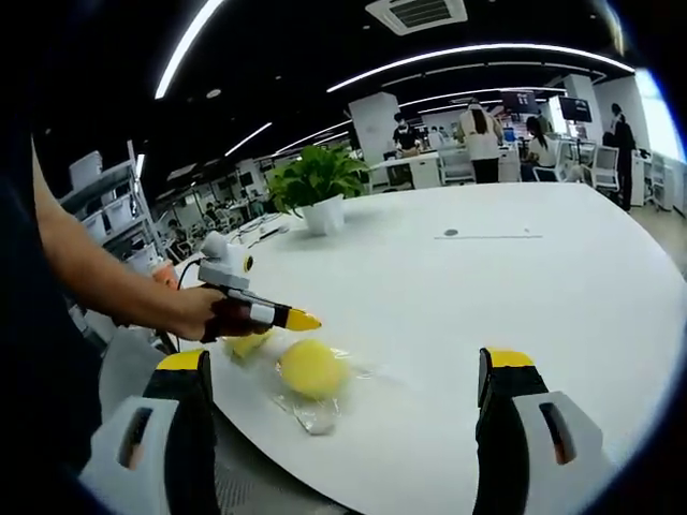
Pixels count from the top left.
the point at (158, 207) z distance from camera - 449.6cm
camera range to the point at (265, 356) - 34.0cm
farther object (the point at (360, 218) | the point at (202, 163)) - The point at (202, 163)
the point at (256, 202) vs the point at (264, 303) closest - The point at (264, 303)
d(the point at (264, 303), the point at (347, 376)) - 14.6cm
the point at (347, 376) z-depth - 26.9cm
